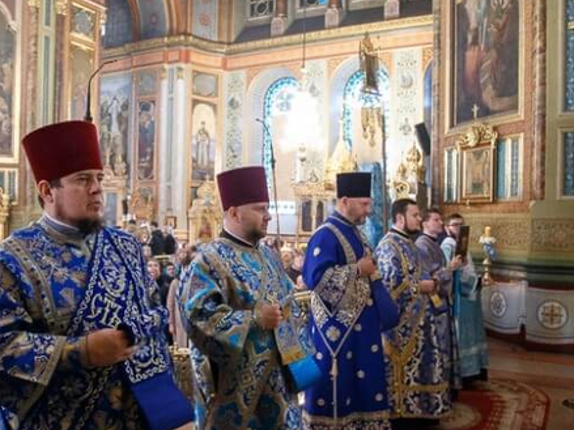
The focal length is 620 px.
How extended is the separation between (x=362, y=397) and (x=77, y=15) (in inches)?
511

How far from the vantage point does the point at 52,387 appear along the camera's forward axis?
6.77ft

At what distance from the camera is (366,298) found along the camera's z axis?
448 cm

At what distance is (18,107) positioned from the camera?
43.0 feet

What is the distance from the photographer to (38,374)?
1.94 metres

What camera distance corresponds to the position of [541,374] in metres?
8.09

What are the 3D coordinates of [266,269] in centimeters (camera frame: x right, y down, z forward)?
(-11, 29, 322)

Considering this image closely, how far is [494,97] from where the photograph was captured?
11.1 metres

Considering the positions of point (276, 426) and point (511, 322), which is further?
point (511, 322)

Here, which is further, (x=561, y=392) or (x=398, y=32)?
(x=398, y=32)

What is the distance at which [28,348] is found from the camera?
1963 mm

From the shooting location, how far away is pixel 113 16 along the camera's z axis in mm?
23815

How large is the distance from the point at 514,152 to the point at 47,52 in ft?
32.4

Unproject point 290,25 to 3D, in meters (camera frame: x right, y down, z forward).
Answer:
(0.11, -6.43, 21.36)

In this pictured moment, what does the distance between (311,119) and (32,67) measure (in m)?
8.27

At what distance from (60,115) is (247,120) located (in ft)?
29.3

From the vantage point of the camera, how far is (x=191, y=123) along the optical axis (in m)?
21.6

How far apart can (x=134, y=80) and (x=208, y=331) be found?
2104cm

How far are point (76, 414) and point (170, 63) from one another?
2052 cm

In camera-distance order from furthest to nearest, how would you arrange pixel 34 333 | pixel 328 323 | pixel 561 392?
pixel 561 392 > pixel 328 323 > pixel 34 333

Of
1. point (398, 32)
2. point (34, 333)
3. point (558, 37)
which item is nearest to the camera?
point (34, 333)

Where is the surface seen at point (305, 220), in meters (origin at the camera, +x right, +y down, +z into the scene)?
(0.56, 0.18, 19.81)

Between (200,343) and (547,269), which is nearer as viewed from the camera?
(200,343)
